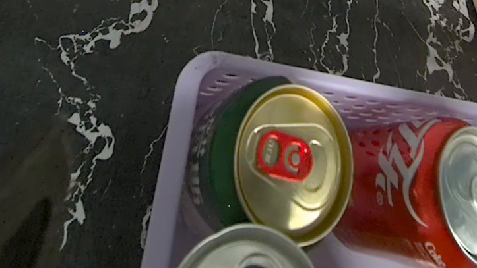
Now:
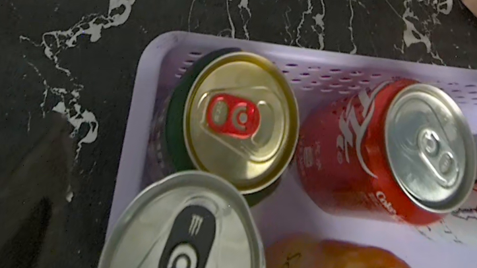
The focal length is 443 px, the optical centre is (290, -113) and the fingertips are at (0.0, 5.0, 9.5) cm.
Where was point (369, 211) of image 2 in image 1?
[407, 258]
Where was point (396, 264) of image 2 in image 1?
out of view
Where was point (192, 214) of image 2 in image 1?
out of view
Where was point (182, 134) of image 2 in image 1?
[231, 173]
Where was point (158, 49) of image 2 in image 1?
[197, 70]
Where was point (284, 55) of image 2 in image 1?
[320, 83]
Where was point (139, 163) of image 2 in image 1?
[175, 198]
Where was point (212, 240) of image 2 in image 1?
out of view
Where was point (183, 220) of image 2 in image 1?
out of view
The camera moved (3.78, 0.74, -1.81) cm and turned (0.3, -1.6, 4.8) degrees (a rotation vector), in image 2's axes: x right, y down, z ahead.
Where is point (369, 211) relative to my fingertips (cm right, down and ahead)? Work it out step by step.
In image 1: (407, 258)
Lens distortion: small
Without the rotation = (407, 258) rotated by (-0.3, 1.6, -4.8) degrees = (452, 253)
Disparity in x = 452 − 369 = 83 px
Pixels from centre = 452 − 290 = 162 px
Depth = (focal length × move right − pixels from centre × move ahead) ÷ disparity = (443 × 3.78 − 162 × (-1.81)) ÷ 83 = (1674.54 − (-293.22)) ÷ 83 = 1967.76 ÷ 83 = 23.7 cm
Right of the camera ≈ 4.2 cm
Down from the camera ≈ 16.3 cm
Offset = (right, down, depth) − fingertips = (4.2, 16.3, 23.7) − (0.0, 5.0, 9.5) = (4.2, 11.3, 14.2) cm
Between the fingers? no
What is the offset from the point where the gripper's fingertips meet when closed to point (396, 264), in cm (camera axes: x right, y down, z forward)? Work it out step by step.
In image 1: out of view, so can't triangulate
Depth by eye ≈ 19.9 cm
Right of the camera ≈ 4.8 cm
Down from the camera ≈ 15.9 cm
Offset = (right, down, depth) − fingertips = (4.8, 15.9, 19.9) − (0.0, 5.0, 9.5) = (4.8, 10.9, 10.4) cm
Between the fingers? no
